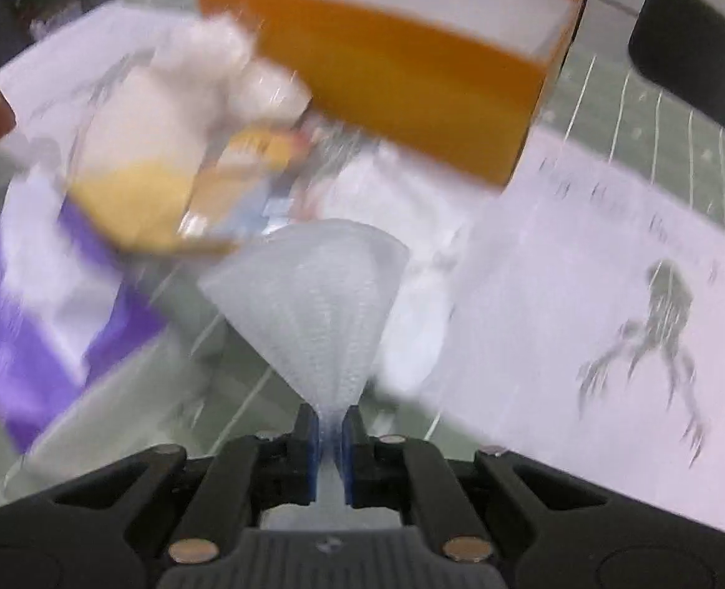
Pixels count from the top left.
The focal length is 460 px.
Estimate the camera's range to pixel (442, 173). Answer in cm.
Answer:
35 centimeters
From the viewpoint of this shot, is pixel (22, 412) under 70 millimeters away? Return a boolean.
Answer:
false
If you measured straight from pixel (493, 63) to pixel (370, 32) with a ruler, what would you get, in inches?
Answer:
4 inches
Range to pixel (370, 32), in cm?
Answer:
29 centimeters
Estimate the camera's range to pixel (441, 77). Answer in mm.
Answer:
292 millimeters
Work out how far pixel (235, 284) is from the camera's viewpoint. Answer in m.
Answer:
0.16 meters
